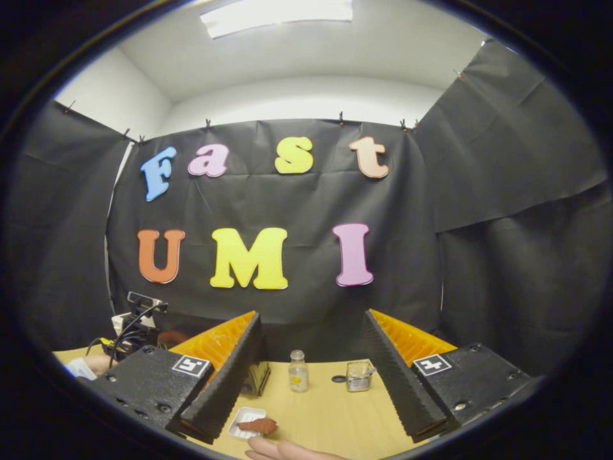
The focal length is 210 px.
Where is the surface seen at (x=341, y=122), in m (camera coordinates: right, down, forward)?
(0.197, -0.697, 1.013)

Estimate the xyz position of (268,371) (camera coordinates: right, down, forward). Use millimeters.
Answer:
(-140, 577, 562)

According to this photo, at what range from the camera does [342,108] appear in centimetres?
119.2

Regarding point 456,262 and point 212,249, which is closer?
point 456,262

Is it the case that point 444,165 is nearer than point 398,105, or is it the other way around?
point 444,165

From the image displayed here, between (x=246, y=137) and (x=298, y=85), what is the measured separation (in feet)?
3.415

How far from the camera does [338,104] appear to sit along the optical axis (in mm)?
1269

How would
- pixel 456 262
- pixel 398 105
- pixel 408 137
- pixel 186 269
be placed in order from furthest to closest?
pixel 398 105
pixel 408 137
pixel 186 269
pixel 456 262

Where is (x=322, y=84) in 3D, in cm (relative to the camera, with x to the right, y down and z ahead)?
(13.6, -150.3, 140.9)

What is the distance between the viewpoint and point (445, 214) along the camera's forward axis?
0.771m

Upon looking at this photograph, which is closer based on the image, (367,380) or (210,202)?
(367,380)

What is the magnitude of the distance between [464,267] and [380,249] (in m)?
0.397

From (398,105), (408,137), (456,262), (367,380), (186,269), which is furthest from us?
(398,105)

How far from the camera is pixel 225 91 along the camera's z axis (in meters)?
1.474

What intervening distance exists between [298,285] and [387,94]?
1.941 m

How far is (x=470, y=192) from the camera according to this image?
0.601 meters

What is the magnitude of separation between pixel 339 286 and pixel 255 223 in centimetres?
48.5

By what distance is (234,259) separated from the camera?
2.830 feet

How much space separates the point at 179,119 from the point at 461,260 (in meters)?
2.447

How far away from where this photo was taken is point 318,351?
0.777 m

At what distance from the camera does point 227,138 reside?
978mm

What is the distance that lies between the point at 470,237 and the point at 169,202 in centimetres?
138.7

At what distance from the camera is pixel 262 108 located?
1.371 m
